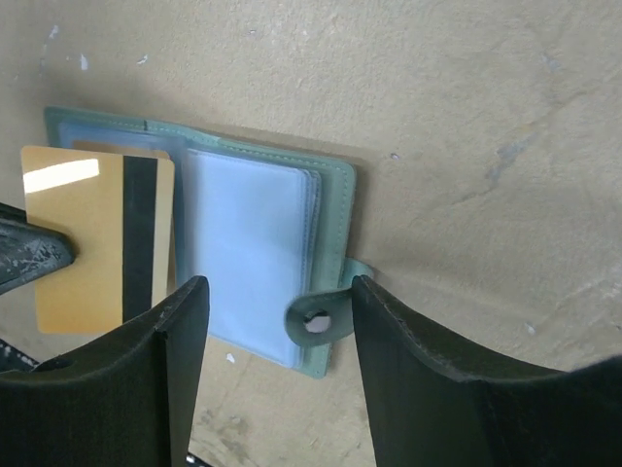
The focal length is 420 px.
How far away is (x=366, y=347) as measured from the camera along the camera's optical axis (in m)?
0.125

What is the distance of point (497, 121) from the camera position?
138mm

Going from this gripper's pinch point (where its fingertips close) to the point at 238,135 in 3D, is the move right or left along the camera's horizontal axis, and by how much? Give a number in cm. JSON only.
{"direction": "left", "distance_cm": 1.9}

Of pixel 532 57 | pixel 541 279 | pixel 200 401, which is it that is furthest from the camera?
pixel 200 401

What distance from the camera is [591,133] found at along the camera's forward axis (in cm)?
13.0

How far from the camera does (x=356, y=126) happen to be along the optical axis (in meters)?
0.155

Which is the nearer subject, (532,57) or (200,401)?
(532,57)

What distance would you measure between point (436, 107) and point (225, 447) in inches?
8.89

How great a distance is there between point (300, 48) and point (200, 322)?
0.102 metres

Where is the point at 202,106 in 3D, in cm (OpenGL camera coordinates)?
(-4.6, 5.4, -17.7)

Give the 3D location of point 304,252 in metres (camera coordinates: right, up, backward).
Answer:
(-0.003, -0.008, -0.171)

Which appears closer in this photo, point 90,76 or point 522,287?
point 522,287

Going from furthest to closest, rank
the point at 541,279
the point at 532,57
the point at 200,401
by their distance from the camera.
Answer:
the point at 200,401 → the point at 541,279 → the point at 532,57

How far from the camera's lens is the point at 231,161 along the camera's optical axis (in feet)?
0.541

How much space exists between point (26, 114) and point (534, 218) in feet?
0.814

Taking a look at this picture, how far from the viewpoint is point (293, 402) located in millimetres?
217

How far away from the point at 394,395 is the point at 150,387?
53 millimetres

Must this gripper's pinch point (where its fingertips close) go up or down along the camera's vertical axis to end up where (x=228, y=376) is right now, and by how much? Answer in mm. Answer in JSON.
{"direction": "down", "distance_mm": 61}

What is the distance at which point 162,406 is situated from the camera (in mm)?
89

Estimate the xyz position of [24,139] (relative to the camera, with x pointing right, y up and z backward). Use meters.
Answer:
(-0.162, 0.053, -0.227)

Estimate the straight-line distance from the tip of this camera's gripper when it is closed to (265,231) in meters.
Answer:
0.030

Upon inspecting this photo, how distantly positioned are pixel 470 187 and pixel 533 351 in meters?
0.066

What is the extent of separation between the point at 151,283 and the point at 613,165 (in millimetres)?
173

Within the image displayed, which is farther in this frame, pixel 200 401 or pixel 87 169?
pixel 200 401

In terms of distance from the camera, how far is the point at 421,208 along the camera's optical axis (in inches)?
6.18

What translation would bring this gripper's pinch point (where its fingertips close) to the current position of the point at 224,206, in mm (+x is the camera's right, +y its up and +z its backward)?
(-25, 29, -24)

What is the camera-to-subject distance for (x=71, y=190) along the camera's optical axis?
15.3 centimetres
